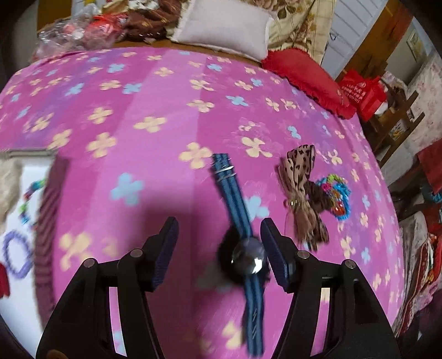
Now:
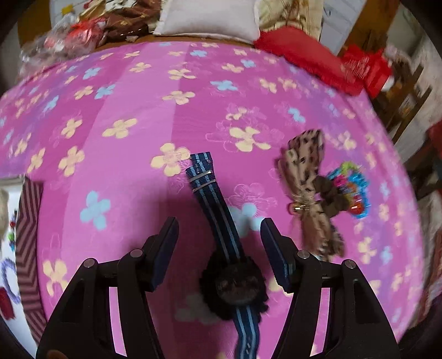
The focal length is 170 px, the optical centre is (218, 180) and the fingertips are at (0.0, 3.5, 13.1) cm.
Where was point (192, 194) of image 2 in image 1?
[214, 184]
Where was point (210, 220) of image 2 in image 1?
[229, 204]
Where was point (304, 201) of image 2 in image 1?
[297, 197]
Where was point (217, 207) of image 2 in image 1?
[234, 195]
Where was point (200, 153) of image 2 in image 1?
[221, 153]
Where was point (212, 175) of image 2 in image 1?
[232, 170]
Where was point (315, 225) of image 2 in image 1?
[305, 217]
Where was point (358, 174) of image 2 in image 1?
[342, 185]
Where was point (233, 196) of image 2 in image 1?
[244, 189]
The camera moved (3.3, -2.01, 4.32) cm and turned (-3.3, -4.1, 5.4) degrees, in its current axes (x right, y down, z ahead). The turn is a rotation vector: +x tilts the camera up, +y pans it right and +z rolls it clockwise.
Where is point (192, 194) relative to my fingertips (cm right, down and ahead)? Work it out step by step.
Match in image 1: (214, 184)
Lens distortion: small
Corrected for the turn = (214, 184) rotated by (3.3, 4.1, -5.4) degrees = (226, 174)
Parallax in x = 226 - 192 = 34 px
Pixels from centre = 226 - 218 = 8 px
Depth = (focal length × move right - pixels from centre × move ahead) / parallax = (170 × 3.3 - 8 × 4.32) / 34 = (561 - 34.56) / 34 = 526.44 / 34 = 15.5 cm
Right of the camera = (x - centre x) × depth / focal length = (192 - 218) × 15.5 / 170 = -2.4 cm
Down from the camera = (y - centre y) × depth / focal length = (194 - 180) × 15.5 / 170 = 1.3 cm
From the fingertips = (right, down, depth) - fingertips = (-2.4, 1.3, 15.5) - (0.0, 3.5, 13.1) = (-2.4, -2.2, 2.4) cm
Would closing now pinch that exact spot? no
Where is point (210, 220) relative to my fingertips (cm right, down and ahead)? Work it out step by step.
Match in image 1: (229, 204)
Lens distortion: small
Corrected for the turn = (229, 204) rotated by (3.3, 4.1, -5.4) degrees = (243, 193)
Parallax in x = 243 - 210 = 33 px
Pixels from centre = 243 - 218 = 25 px
Depth = (focal length × move right - pixels from centre × move ahead) / parallax = (170 × 3.3 - 25 × 4.32) / 33 = (561 - 108) / 33 = 453 / 33 = 13.7 cm
Right of the camera = (x - centre x) × depth / focal length = (210 - 218) × 13.7 / 170 = -0.6 cm
Down from the camera = (y - centre y) × depth / focal length = (220 - 180) × 13.7 / 170 = 3.2 cm
From the fingertips = (right, down, depth) - fingertips = (-0.6, 3.2, 13.7) - (0.0, 3.5, 13.1) = (-0.6, -0.3, 0.6) cm
Would closing now pinch that exact spot? maybe
